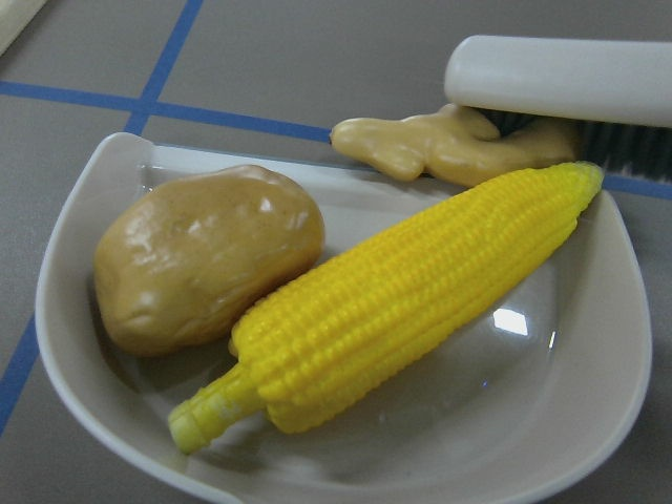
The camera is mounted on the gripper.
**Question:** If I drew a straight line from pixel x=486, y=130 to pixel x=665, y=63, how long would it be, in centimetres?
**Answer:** Straight line: 7.6 centimeters.

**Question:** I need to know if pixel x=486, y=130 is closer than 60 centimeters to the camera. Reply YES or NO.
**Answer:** YES.

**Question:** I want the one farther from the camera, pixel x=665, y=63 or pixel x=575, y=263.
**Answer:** Pixel x=575, y=263 is the more distant one.

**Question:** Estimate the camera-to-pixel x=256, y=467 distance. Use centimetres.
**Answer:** The depth is 18.4 centimeters.

